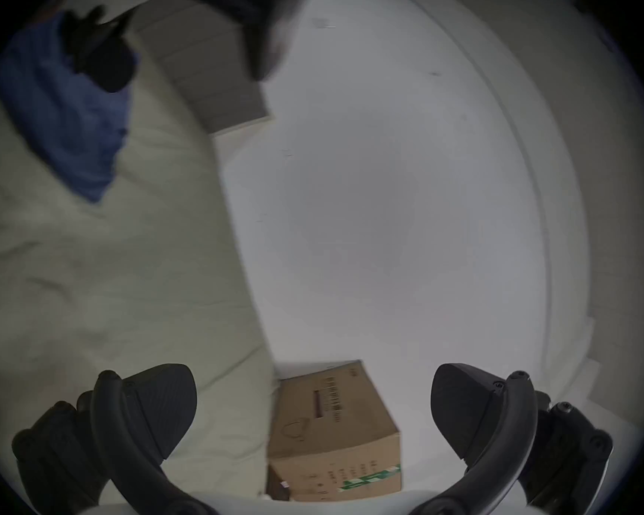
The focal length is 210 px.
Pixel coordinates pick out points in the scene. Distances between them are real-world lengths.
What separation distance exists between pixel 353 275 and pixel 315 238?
28.0cm

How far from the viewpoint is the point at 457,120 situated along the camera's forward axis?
4.031 ft

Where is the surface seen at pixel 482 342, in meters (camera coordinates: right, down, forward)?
(1.167, 0.589, 1.166)

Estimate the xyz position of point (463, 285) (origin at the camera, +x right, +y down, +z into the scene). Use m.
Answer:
(0.919, 0.172, 1.172)

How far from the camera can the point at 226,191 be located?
3.370 ft

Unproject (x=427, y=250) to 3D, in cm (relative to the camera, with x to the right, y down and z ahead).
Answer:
(62.9, -4.5, 116.2)

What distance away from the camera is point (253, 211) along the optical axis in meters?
1.077

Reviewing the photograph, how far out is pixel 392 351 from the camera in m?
1.135

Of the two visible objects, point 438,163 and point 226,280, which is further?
point 438,163

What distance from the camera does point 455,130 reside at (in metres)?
1.221

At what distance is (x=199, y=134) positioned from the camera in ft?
2.282

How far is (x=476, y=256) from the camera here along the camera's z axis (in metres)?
1.187

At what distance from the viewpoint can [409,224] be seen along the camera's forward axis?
1.158m

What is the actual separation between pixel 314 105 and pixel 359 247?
0.939 metres

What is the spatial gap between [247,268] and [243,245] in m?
0.123

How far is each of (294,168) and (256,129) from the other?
0.361 metres

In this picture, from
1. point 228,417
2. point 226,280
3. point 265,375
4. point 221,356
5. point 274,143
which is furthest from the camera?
point 274,143

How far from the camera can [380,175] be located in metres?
1.151

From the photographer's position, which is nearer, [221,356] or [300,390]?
[221,356]

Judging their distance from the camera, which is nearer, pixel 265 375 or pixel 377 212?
pixel 265 375

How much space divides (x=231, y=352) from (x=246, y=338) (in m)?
0.188

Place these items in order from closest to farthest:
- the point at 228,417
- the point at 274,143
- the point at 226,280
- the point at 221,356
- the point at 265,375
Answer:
the point at 228,417 < the point at 221,356 < the point at 226,280 < the point at 265,375 < the point at 274,143

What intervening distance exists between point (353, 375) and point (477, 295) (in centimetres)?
97.9
